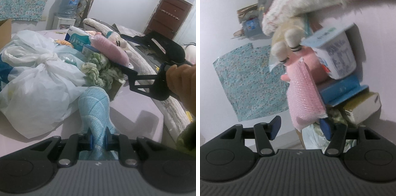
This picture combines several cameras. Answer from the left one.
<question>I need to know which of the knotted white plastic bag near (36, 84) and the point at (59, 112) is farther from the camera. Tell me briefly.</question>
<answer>Farther: the point at (59, 112)</answer>
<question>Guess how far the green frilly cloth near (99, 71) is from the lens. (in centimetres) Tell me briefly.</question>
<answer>Its depth is about 23.4 centimeters.</answer>
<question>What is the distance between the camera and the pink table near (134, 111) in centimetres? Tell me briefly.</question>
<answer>About 28.2 centimeters from the camera.</answer>
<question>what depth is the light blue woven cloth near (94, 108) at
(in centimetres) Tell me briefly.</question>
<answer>Roughly 13.9 centimeters from the viewpoint.</answer>
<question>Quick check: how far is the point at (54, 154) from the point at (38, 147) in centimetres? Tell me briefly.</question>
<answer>It's about 1.4 centimeters.</answer>
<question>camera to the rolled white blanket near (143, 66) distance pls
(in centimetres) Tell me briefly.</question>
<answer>Maybe 36.6 centimeters.</answer>
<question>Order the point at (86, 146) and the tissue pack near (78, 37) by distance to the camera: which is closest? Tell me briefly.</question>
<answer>The closer one is the point at (86, 146).</answer>
